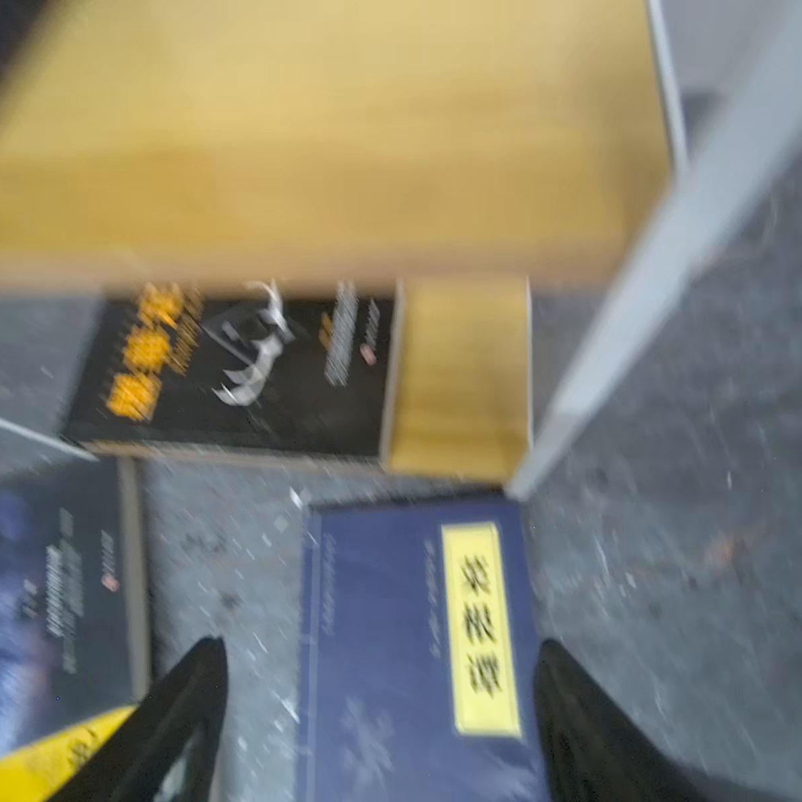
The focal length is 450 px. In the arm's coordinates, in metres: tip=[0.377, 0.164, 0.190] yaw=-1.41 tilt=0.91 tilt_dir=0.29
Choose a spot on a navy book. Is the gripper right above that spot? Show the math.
Navy book: pixel (392, 660)
Where the gripper would land: (426, 635)
Gap right in the image: about -0.019 m
Gap up in the image: about -0.011 m
Image right, in the arm's axes = (cos(yaw), sin(yaw)) = (cos(-1.41), sin(-1.41)) = (0.160, -0.987)
Image up, in the arm's axes = (-sin(yaw), cos(yaw)) = (0.987, 0.160)
Move = gap right * image right + gap up * image up = -0.019 * (0.160, -0.987) + (-0.011) * (0.987, 0.160) = (-0.014, 0.017) m
Target = tip + move = (0.377, 0.164) + (-0.014, 0.017) = (0.363, 0.181) m
Length of the move = sqrt((-0.014)^2 + 0.017^2) = 0.022 m
Lined up (within 0.02 m)? 0.022 >= 0.02, so no
